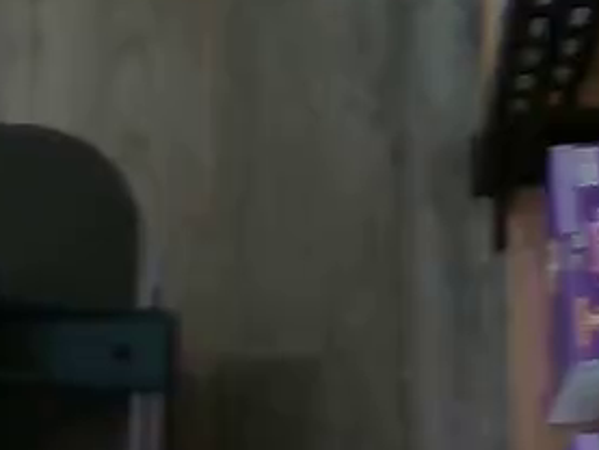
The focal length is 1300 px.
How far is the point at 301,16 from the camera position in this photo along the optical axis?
1.15m

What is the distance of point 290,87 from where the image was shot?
1128mm

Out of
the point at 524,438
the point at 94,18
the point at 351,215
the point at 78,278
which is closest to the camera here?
the point at 78,278

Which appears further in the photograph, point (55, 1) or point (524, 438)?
point (55, 1)

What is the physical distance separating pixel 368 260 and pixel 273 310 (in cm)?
8.7

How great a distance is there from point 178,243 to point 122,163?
85mm

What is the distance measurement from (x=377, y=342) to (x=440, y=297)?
64 mm

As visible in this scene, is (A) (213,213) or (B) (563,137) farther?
(A) (213,213)

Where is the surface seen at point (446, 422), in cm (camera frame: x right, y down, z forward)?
(11.4, 15.5, 101.2)

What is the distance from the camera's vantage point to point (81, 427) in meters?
0.70

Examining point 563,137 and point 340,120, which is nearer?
point 563,137

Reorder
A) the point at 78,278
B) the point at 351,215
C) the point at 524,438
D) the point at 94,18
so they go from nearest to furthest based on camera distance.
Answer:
the point at 78,278, the point at 524,438, the point at 351,215, the point at 94,18

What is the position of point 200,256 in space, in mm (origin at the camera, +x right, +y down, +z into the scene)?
(-80, 26, 1077)

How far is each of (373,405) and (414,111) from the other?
25.8 cm

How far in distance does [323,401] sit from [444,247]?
6.37 inches

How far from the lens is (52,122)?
1129mm

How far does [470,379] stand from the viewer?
102.4 cm

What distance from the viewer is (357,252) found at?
1069mm

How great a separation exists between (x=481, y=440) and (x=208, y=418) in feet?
0.70

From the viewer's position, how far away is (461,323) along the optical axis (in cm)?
104.1

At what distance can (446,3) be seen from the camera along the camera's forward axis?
45.14 inches

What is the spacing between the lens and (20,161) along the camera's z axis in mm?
752

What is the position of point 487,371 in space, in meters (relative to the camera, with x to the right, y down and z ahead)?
(0.149, 0.115, 1.025)
